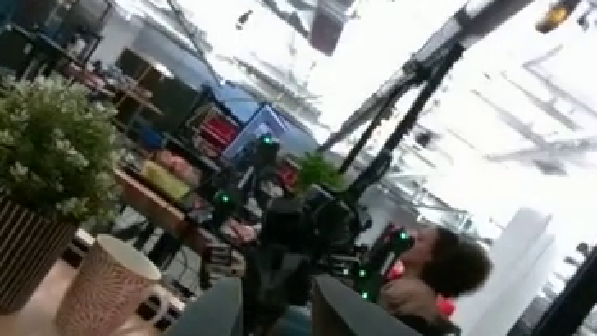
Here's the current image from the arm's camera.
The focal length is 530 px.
**How far does the spot at pixel column 592, row 86 lie from the point of view of this shot? [metres]**
The spot at pixel column 592, row 86 has a depth from the camera of 3.6 m.

**How distant is the spot at pixel column 566, row 146 from the spot at pixel column 197, row 79? [metres]**
From the spot at pixel column 197, row 79 to the spot at pixel column 566, row 146 it is 3.3 m.

**I'm trying to figure out if the spot at pixel column 282, row 102 or the spot at pixel column 176, row 176 is closer to the camera. Which?**
Of the spot at pixel column 282, row 102 and the spot at pixel column 176, row 176, the one in front from the camera's view is the spot at pixel column 176, row 176.

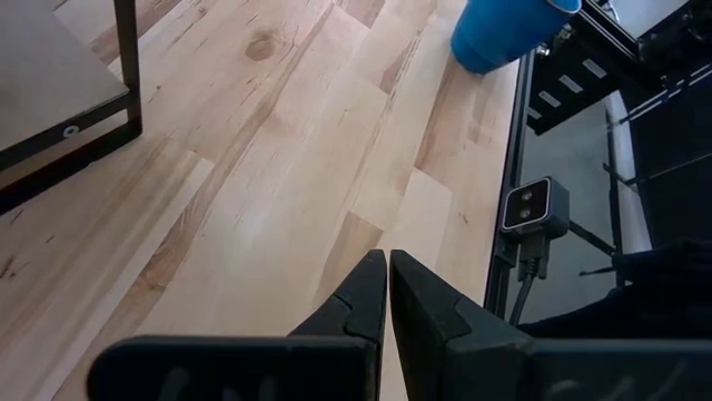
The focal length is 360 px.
**How far does the spot at pixel column 240, row 280 lie from the point of view of this shot? [metres]**
The spot at pixel column 240, row 280 has a depth from the camera of 0.2 m.

**How distant is the spot at pixel column 316, row 292 from the spot at pixel column 656, row 121? [metres]**
From the spot at pixel column 656, row 121 to the spot at pixel column 316, row 292 it is 2.8 m.

**I'm trying to figure out if the spot at pixel column 41, row 176 or the spot at pixel column 362, row 284 is closer to the camera. Which?**
Of the spot at pixel column 41, row 176 and the spot at pixel column 362, row 284, the one in front from the camera's view is the spot at pixel column 362, row 284.

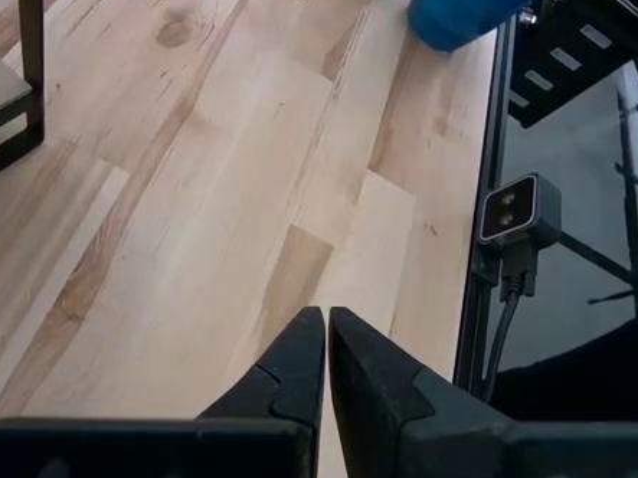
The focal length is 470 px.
**How far does the spot at pixel column 581, row 284 lie from the point of view of this shot? [metres]**
The spot at pixel column 581, row 284 has a depth from the camera of 1.8 m.

**How distant is the spot at pixel column 278, row 108 from the spot at pixel column 546, row 272? [metres]**
From the spot at pixel column 546, row 272 to the spot at pixel column 278, row 108 it is 1.7 m.

**I'm trying to figure out if the spot at pixel column 120, row 225 or the spot at pixel column 549, row 436 is closer to the camera. Which?**
Of the spot at pixel column 120, row 225 and the spot at pixel column 549, row 436, the one in front from the camera's view is the spot at pixel column 549, row 436.

